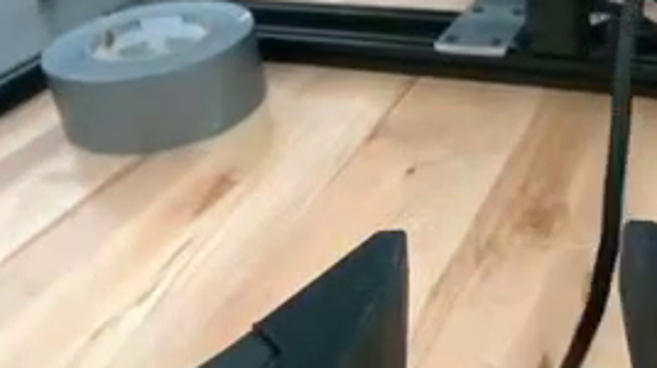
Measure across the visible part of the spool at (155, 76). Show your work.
True size: about 12.5 cm
Edges: (54, 99), (257, 54)
Size in pixels = sqrt((257 - 54)^2 + (99 - 54)^2) = 208 px
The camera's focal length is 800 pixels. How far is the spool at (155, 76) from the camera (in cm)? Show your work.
Distance from the camera = focal length * true size / size in pixels = 800 * 12.5 / 208 = 48.1 cm
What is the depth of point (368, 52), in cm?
55.6
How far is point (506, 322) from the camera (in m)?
0.333
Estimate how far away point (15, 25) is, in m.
2.754
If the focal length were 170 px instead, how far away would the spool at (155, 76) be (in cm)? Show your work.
Distance from the camera = focal length * true size / size in pixels = 170 * 12.5 / 208 = 10.2 cm
